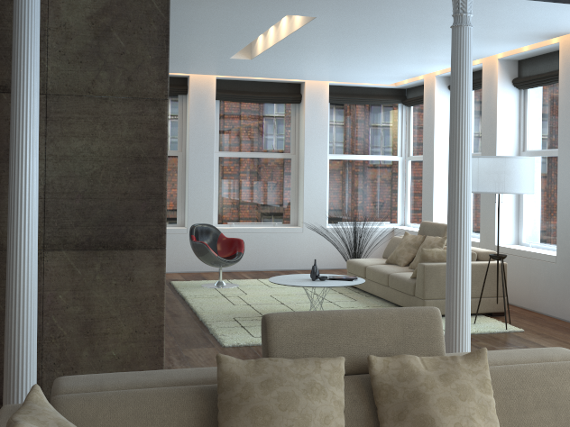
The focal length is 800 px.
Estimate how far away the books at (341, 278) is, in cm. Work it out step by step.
Edges: (327, 277), (359, 279)
True span ≈ 33.9 cm
Span in pixels = √((359 - 327)² + (279 - 277)²) = 32 px
Distance = focal length × true span / span in pixels = 800 × 33.9 / 32 = 847.5 cm
